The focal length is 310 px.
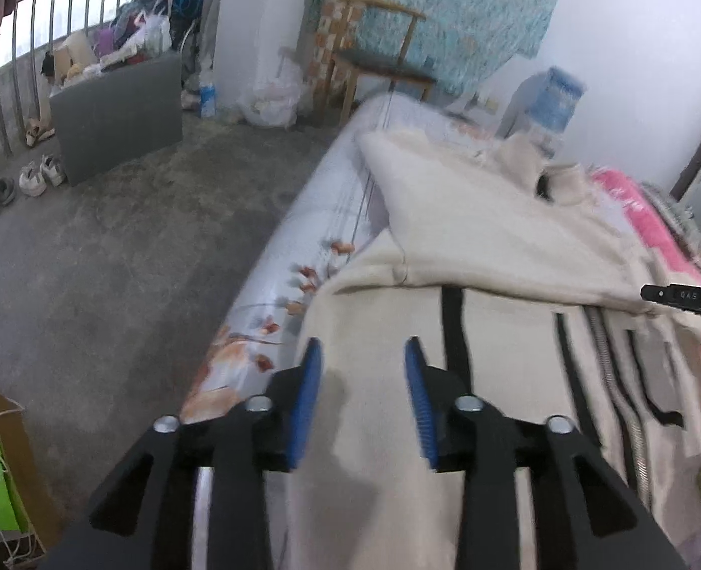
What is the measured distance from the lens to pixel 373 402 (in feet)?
0.457

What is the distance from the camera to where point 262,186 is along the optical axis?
1.008 metres

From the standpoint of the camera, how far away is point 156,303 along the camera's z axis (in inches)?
25.77

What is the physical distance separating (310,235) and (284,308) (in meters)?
0.065

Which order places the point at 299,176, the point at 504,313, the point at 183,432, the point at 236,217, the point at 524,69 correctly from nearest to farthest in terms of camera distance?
the point at 183,432 < the point at 504,313 < the point at 236,217 < the point at 299,176 < the point at 524,69

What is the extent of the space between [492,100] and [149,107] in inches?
72.50

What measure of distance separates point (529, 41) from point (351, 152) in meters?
1.822

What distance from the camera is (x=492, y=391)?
154mm

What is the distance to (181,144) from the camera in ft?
3.537

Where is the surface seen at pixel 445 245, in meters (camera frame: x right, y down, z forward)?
(0.066, -0.027, 0.207)

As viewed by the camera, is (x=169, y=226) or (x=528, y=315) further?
(x=169, y=226)

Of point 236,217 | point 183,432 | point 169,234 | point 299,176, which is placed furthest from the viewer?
point 299,176

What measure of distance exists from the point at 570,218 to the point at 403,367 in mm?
325

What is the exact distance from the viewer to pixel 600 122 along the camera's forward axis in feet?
4.182

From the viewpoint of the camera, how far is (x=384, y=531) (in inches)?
3.84

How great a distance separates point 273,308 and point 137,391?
0.578 metres

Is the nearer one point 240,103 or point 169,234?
point 169,234

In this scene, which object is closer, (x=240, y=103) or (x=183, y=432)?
(x=183, y=432)

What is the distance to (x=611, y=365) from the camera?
186mm

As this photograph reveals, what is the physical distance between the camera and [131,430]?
1.523 feet

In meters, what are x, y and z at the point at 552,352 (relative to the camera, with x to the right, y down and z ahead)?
(0.141, 0.049, 0.181)

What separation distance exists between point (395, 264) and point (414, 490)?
130 mm

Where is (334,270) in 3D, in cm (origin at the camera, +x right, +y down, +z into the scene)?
(-1.0, -0.9, 19.8)
